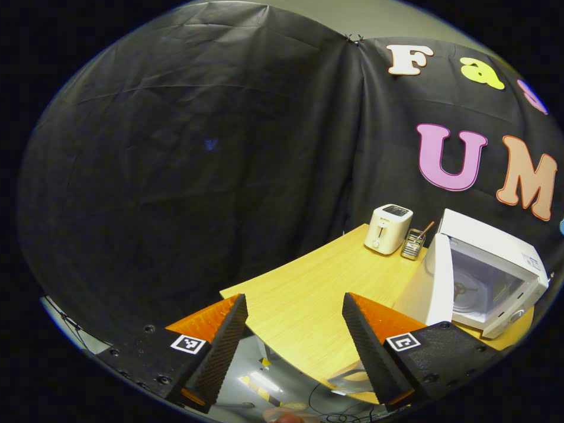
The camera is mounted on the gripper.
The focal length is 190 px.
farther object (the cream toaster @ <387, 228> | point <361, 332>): the cream toaster @ <387, 228>
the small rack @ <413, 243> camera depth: 0.565 m
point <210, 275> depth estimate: 0.619 m
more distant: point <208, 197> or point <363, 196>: point <363, 196>
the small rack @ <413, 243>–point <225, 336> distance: 0.710 m
